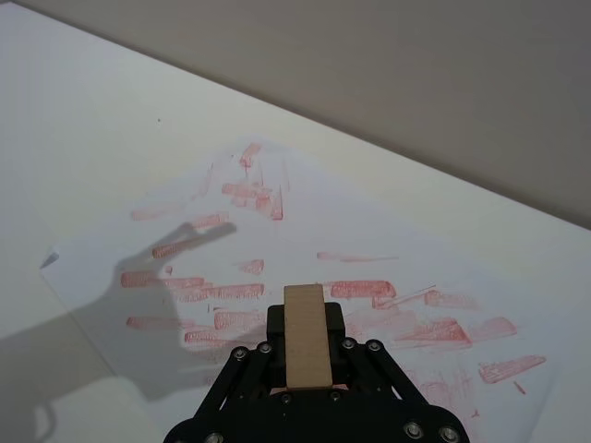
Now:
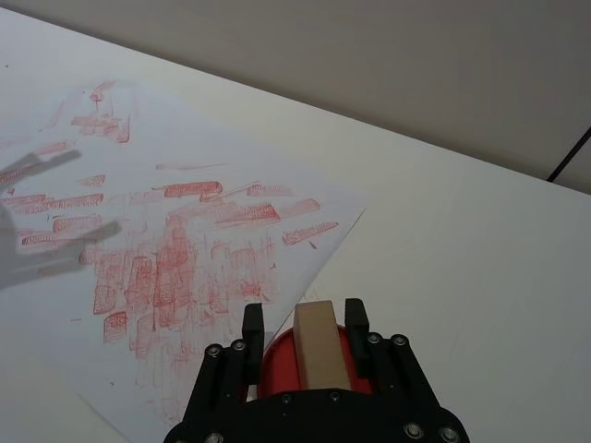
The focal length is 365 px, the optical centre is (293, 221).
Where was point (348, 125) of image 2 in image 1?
[531, 220]
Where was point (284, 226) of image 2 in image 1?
[478, 354]
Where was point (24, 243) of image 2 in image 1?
[186, 339]
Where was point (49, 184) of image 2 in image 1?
[206, 265]
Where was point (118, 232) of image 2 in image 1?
hidden
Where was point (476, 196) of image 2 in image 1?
out of view
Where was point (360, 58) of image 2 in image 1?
[566, 149]
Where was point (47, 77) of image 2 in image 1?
[195, 136]
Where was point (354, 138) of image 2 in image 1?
[542, 239]
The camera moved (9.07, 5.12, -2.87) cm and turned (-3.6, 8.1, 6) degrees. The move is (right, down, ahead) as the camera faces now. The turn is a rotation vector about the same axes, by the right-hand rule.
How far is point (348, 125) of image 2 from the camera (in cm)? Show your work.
Same point in image 1: (531, 220)
Lens distortion: small
With the camera's turn undone = (531, 220) rotated by (3.6, -8.1, -6) degrees = (462, 177)
Parallax in x = 462 - 348 = 114 px
Pixels from centre = 462 - 293 = 169 px
Depth = (focal length * move right - pixels from centre * move ahead) / parallax = (365 * 9.07 - 169 * (-2.87)) / 114 = (3310.55 - (-485.03)) / 114 = 3795.58 / 114 = 33.3 cm
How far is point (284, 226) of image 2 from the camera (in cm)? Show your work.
Same point in image 1: (478, 354)
Lens distortion: small
With the camera's turn undone = (478, 354) rotated by (3.6, -8.1, -6) degrees = (425, 306)
Parallax in x = 425 - 284 = 141 px
Pixels from centre = 425 - 293 = 132 px
Depth = (focal length * move right - pixels from centre * move ahead) / parallax = (365 * 9.07 - 132 * (-2.87)) / 141 = (3310.55 - (-378.84)) / 141 = 3689.39 / 141 = 26.2 cm
